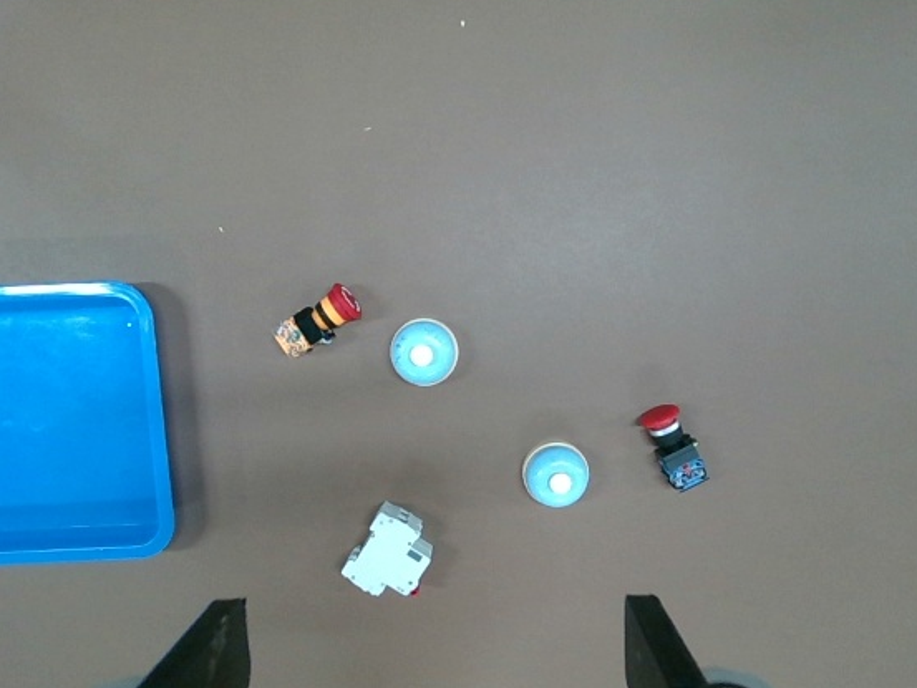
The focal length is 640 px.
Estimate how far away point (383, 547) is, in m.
0.602
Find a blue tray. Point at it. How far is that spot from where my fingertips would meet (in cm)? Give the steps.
Where the fingertips would meet: at (435, 609), depth ~ 16.4 cm
Blue tray: at (55, 451), depth ~ 62.5 cm
Forward = object depth - fingertip depth = 62.5 - 16.4 = 46.1 cm
Right of the fingertips ~ -40.4 cm
Down from the fingertips ~ 1.5 cm
Straight-line distance = sqrt(forward**2 + right**2 + down**2) = sqrt(46.1**2 + (-40.4)**2 + 1.5**2) = 61.3 cm
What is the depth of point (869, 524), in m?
0.635
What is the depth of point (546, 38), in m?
0.579
